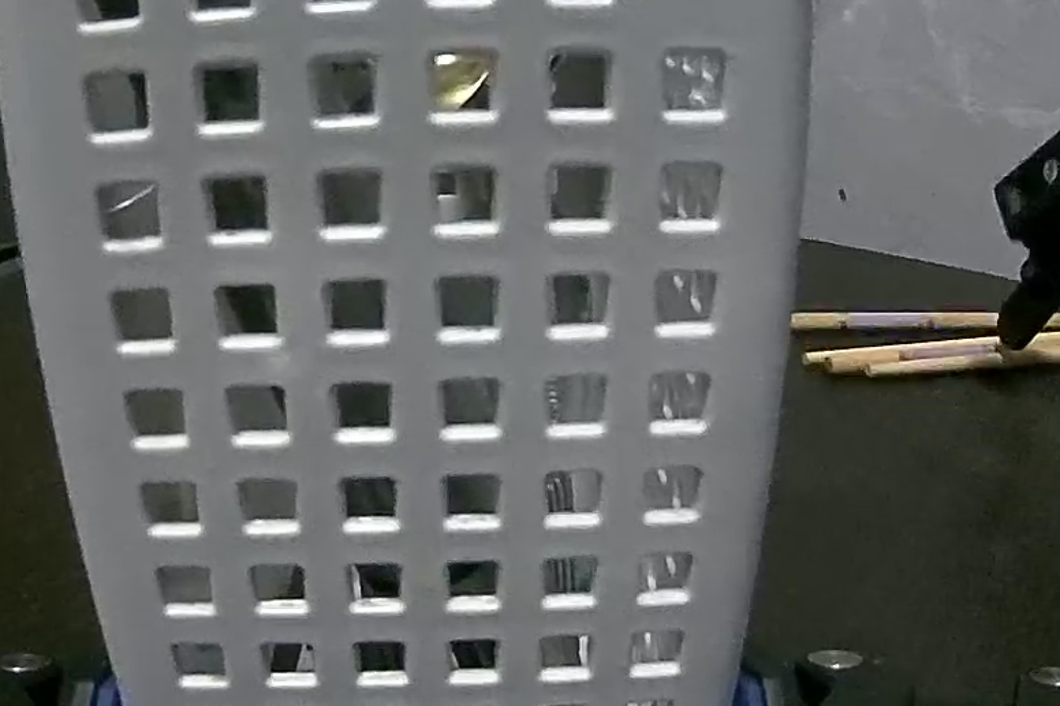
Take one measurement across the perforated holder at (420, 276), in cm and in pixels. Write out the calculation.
Actual span ≈ 6.6 cm
Edges: (22, 240), (797, 240)
Span in the image = 797 - 22 = 775 px
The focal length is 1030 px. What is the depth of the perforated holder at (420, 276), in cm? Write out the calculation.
Distance from the camera = focal length · actual span / span in the image = 1030 · 6.6 / 775 = 8.8 cm
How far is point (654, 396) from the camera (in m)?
0.091
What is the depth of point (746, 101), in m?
0.079
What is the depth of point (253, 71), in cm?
7.9
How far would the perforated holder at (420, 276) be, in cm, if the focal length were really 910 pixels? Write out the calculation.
Distance from the camera = focal length · actual span / span in the image = 910 · 6.6 / 775 = 7.7 cm
